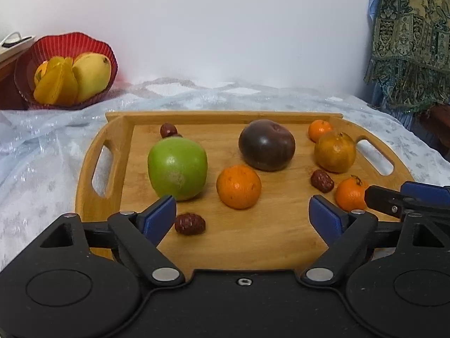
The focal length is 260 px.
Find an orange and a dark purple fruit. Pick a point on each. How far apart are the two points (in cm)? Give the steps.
Orange: at (238, 186), depth ≈ 23.2 cm
Dark purple fruit: at (266, 145), depth ≈ 28.7 cm
Difference in the image plane ≈ 4.6 cm
Depth difference = 28.7 - 23.2 = 5.5 cm
Straight-line distance = √(difference in the image plane² + depth difference²) = √(4.6² + 5.5²) = 7.2 cm
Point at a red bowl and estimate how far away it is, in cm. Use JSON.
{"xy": [45, 48], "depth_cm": 41.9}
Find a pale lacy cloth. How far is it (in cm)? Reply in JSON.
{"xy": [27, 166], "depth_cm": 24.9}
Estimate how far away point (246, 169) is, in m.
0.246
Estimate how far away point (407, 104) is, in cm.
68.3
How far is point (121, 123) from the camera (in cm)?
32.1
